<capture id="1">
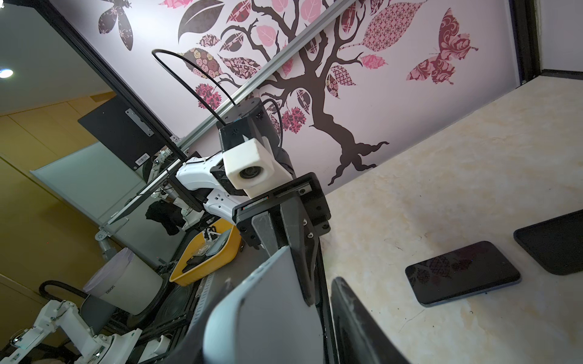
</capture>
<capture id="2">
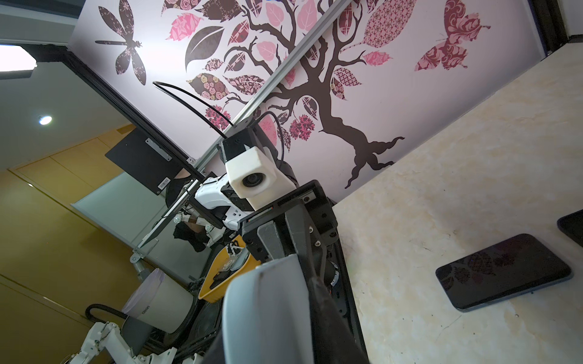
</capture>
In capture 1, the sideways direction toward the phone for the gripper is right.
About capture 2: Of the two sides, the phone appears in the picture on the right.
